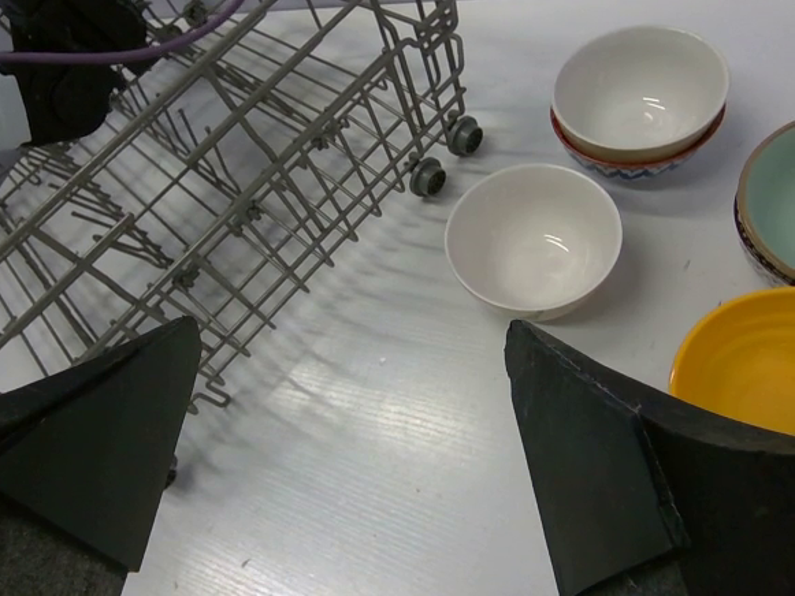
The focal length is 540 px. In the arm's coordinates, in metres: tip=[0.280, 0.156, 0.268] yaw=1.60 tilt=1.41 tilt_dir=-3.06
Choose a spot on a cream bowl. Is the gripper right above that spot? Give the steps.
Cream bowl: at (534, 239)
Where the gripper would land: (491, 472)
Error right in the image ≈ 0.054 m
Error up in the image ≈ 0.168 m
Image right, in the arm's axes = (cos(yaw), sin(yaw)) = (cos(1.60), sin(1.60)) = (-0.029, 1.000)
Image up, in the arm's axes = (-sin(yaw), cos(yaw)) = (-1.000, -0.029)
Move = error right · image right + error up · image up = 0.054 · (-0.029, 1.000) + 0.168 · (-1.000, -0.029) = (-0.170, 0.049) m
Target = tip + move = (0.280, 0.156) + (-0.170, 0.049) = (0.110, 0.205) m
Distance to move = √((-0.170)² + 0.049²) = 0.177 m
Lined up (within 0.02 m)? 0.177 ≥ 0.02, so no
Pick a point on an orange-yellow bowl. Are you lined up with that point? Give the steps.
Orange-yellow bowl: at (740, 357)
Where the gripper would land: (491, 472)
Error right in the image ≈ 0.150 m
Error up in the image ≈ 0.044 m
Image right, in the arm's axes = (cos(yaw), sin(yaw)) = (cos(1.60), sin(1.60)) = (-0.029, 1.000)
Image up, in the arm's axes = (-sin(yaw), cos(yaw)) = (-1.000, -0.029)
Move = error right · image right + error up · image up = 0.150 · (-0.029, 1.000) + 0.044 · (-1.000, -0.029) = (-0.048, 0.149) m
Target = tip + move = (0.280, 0.156) + (-0.048, 0.149) = (0.232, 0.305) m
Distance to move = √((-0.048)² + 0.149²) = 0.157 m
Lined up (within 0.02 m)? 0.157 ≥ 0.02, so no
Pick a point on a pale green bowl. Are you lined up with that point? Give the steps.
Pale green bowl: at (772, 201)
Where the gripper would land: (491, 472)
Error right in the image ≈ 0.197 m
Error up in the image ≈ 0.139 m
Image right, in the arm's axes = (cos(yaw), sin(yaw)) = (cos(1.60), sin(1.60)) = (-0.029, 1.000)
Image up, in the arm's axes = (-sin(yaw), cos(yaw)) = (-1.000, -0.029)
Move = error right · image right + error up · image up = 0.197 · (-0.029, 1.000) + 0.139 · (-1.000, -0.029) = (-0.145, 0.193) m
Target = tip + move = (0.280, 0.156) + (-0.145, 0.193) = (0.135, 0.349) m
Distance to move = √((-0.145)² + 0.193²) = 0.241 m
Lined up (within 0.02 m)? 0.241 ≥ 0.02, so no
